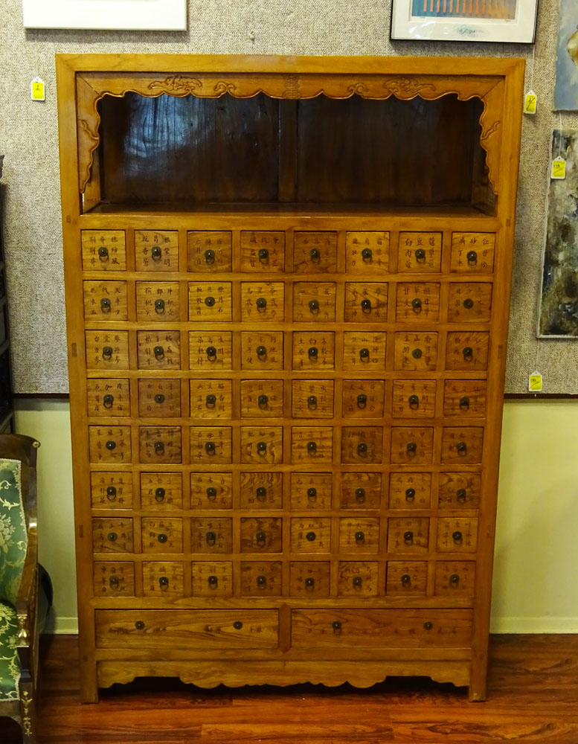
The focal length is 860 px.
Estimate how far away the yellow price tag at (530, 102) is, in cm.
302.5
